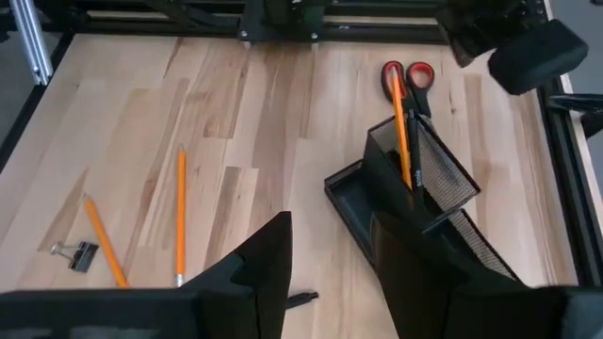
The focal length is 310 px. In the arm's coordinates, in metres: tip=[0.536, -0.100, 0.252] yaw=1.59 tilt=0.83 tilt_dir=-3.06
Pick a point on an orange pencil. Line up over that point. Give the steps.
Orange pencil: at (402, 133)
Spot straight below the gripper: (333, 291)
Offset right in the picture ≈ 0.072 m
Offset up in the picture ≈ 0.134 m
Picture right, in the arm's axes = (cos(yaw), sin(yaw)) = (cos(1.59), sin(1.59)) = (-0.019, 1.000)
Picture up, in the arm's axes = (-sin(yaw), cos(yaw)) = (-1.000, -0.019)
Move = offset right × picture right + offset up × picture up = 0.072 × (-0.019, 1.000) + 0.134 × (-1.000, -0.019) = (-0.135, 0.069) m
Target = tip + move = (0.536, -0.100) + (-0.135, 0.069) = (0.401, -0.031) m
Distance to move = √((-0.135)² + 0.069²) = 0.152 m
Lined up to begin with (within 0.02 m)? 0.152 ≥ 0.02, so no
